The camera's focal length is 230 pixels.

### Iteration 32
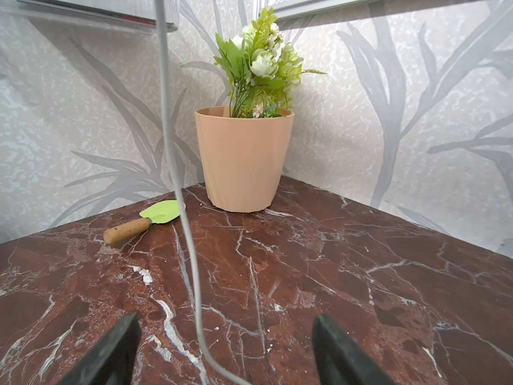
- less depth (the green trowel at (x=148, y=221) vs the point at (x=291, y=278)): The point at (x=291, y=278)
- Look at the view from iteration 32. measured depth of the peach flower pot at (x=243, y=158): 40.8 cm
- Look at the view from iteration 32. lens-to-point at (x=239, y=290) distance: 30.3 cm

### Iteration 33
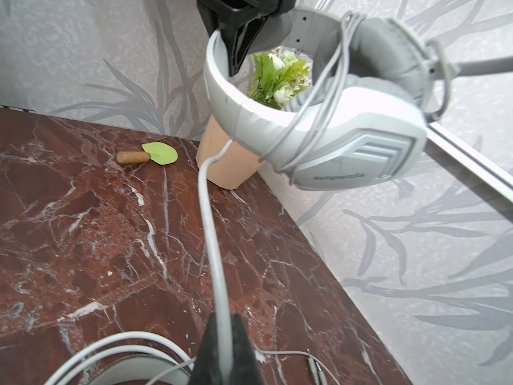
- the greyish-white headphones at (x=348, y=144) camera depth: 17.4 cm

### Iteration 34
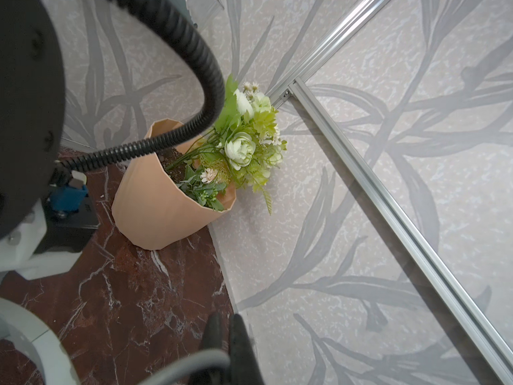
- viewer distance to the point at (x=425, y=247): 39.1 cm
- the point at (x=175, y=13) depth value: 6.5 cm
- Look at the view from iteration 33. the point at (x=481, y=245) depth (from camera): 54.6 cm

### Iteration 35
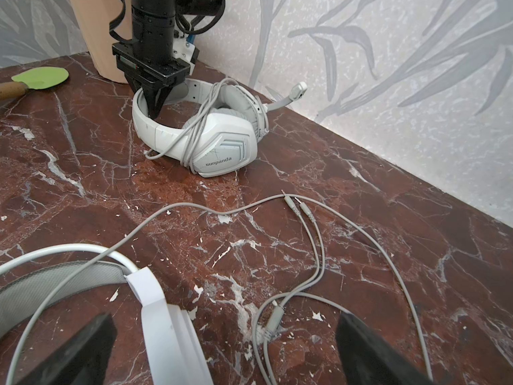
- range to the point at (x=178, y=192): 32.5 cm
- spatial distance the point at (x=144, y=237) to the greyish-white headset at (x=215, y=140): 14.9 cm
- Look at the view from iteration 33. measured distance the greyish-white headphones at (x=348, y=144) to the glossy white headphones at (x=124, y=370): 30.4 cm
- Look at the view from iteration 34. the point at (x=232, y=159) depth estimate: 36.8 cm
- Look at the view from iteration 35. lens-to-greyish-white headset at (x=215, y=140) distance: 30.1 cm
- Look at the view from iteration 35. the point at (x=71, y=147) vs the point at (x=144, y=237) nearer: The point at (x=144, y=237)
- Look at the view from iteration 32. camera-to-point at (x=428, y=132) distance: 49.2 cm
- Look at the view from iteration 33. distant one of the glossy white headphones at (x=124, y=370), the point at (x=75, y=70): The point at (x=75, y=70)
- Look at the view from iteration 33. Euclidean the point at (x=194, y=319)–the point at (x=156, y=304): 6.3 cm
